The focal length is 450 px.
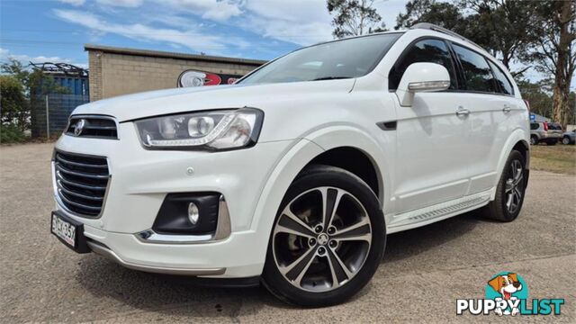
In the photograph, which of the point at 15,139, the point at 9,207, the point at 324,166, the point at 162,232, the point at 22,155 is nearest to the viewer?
the point at 162,232

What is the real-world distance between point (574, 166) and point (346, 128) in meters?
11.9

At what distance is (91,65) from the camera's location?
16531 mm

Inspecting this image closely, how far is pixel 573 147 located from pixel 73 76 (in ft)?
83.3

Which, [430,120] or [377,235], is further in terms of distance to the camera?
[430,120]

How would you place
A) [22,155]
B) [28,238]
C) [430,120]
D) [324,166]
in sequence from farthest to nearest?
[22,155] > [28,238] > [430,120] > [324,166]

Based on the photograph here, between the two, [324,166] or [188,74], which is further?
[188,74]

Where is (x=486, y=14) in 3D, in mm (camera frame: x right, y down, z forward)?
(12153, -9012, 27359)

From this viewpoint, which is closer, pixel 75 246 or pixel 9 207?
pixel 75 246

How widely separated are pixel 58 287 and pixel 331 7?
33.6 m

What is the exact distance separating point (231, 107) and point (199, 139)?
24 centimetres

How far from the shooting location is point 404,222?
3152 mm

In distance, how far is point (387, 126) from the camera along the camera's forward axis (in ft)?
9.62

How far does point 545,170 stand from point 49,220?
34.0 ft

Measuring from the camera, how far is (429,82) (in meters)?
2.98

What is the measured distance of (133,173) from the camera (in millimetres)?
2154

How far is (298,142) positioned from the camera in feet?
7.84

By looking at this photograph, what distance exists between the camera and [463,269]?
329 cm

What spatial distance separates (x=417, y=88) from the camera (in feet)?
9.91

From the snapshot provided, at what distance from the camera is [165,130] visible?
2.22 m

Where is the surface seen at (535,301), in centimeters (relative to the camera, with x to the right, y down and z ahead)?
(154, 87, 279)

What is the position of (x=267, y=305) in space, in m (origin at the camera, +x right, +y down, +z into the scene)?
(-0.12, 0.83, 2.60)

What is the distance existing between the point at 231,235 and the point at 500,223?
141 inches
